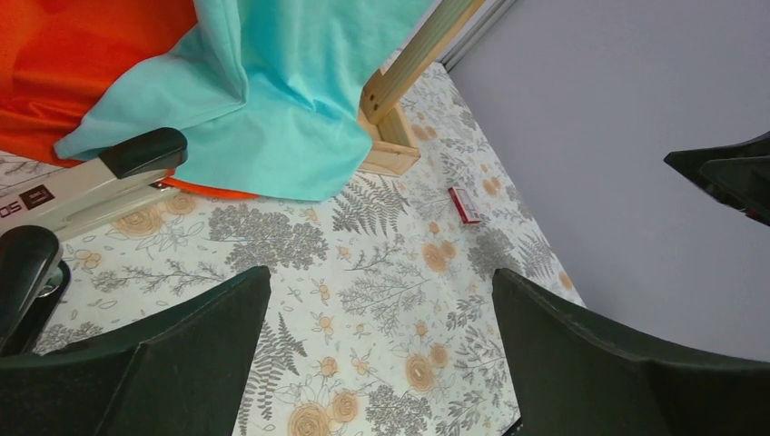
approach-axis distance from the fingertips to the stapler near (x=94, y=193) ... 11.7 cm
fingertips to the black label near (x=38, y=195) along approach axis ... 10.2 cm
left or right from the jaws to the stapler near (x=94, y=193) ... left
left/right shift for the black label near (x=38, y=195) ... 23.7 cm left
